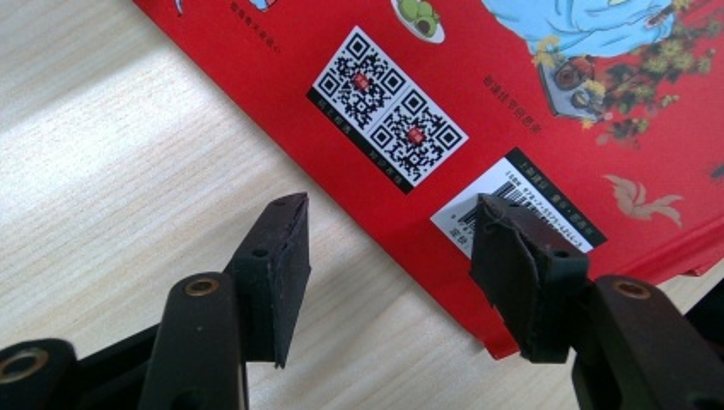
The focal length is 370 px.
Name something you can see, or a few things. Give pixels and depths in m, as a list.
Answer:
- barcode (511, 192): 0.092 m

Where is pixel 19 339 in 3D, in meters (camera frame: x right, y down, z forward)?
(-0.100, 0.039, 0.108)

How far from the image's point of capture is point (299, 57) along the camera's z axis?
9.8 cm

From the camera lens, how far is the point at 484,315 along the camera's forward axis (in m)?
0.11

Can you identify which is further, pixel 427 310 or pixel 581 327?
pixel 427 310

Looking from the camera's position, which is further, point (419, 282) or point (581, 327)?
point (419, 282)

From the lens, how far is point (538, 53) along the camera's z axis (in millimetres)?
80

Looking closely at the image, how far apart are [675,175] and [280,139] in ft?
0.34

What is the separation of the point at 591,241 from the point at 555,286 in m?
0.03

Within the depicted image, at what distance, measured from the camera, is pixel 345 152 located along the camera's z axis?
0.382ft

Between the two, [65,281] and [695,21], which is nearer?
[695,21]

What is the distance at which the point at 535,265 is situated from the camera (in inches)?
2.84

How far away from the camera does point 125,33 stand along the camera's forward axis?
0.12m

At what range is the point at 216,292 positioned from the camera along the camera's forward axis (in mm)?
63

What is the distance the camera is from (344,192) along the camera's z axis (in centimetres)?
12.1

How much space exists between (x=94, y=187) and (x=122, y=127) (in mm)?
21

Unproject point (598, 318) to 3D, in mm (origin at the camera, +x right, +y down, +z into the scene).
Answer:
(41, 19, 63)

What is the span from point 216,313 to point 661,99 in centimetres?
9.6
